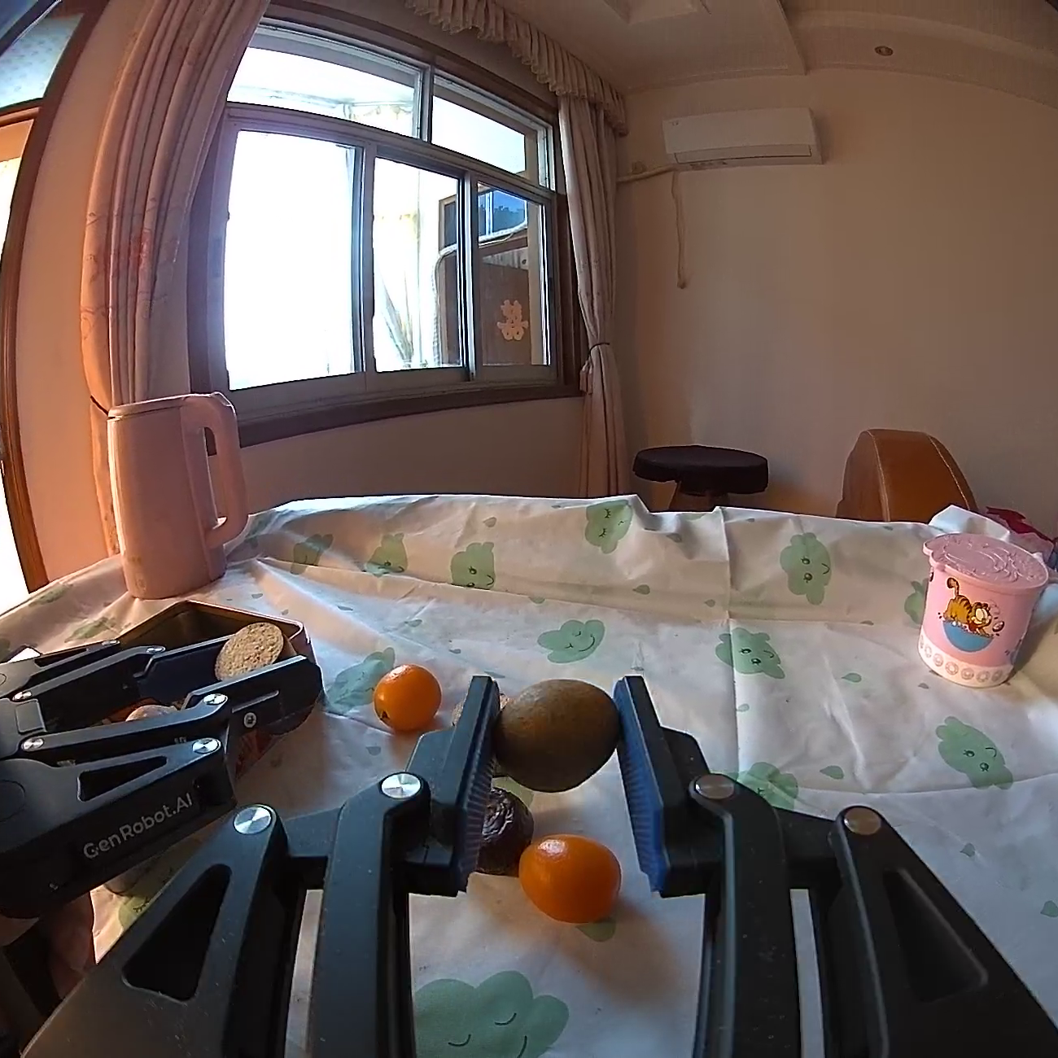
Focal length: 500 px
Suppose the orange located at column 570, row 876 leans over sideways onto the pink kettle. Which side of the orange located at column 570, row 876 should be propped, left or right, camera's view?
Answer:
Left
Someone says the kiwi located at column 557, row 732 is farther from the camera than the pink kettle. Are they right?
Answer:
No
If the dark wrinkled fruit located at column 507, row 820 and the pink kettle were packed into a tray keeping their left-to-right order from the photo, which end would the pink kettle go in, left or right?
Answer:
Left
At a constant speed, which of the orange located at column 570, row 876 or the pink kettle would the camera reach sooner if heading straight for it?
Answer:
The orange
